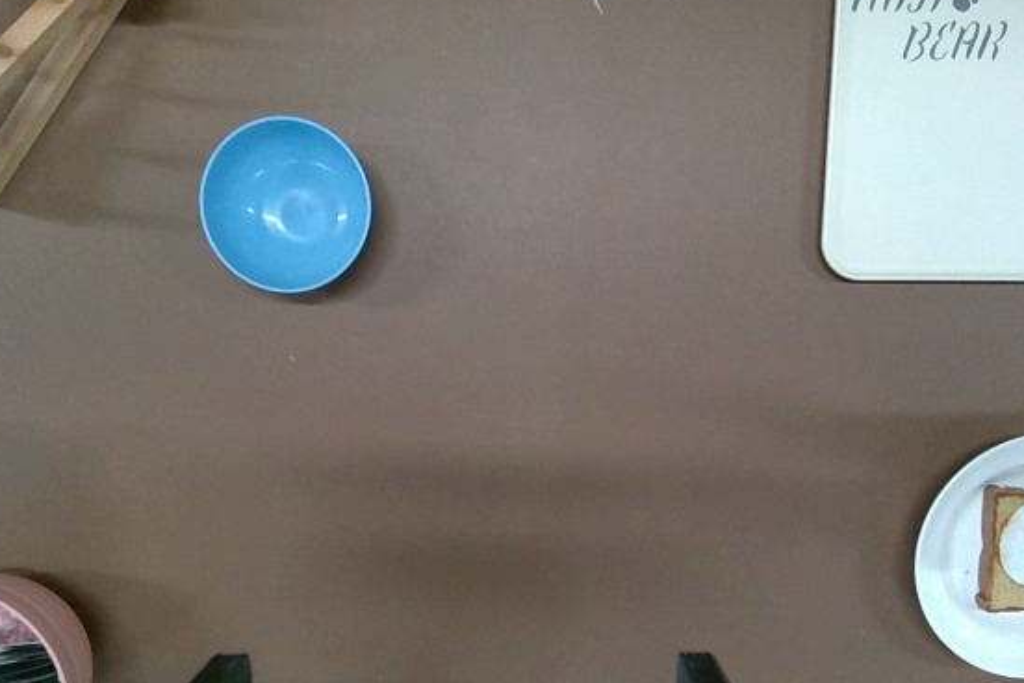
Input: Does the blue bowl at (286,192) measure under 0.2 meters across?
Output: Yes
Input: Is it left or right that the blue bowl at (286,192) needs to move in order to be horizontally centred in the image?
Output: Right
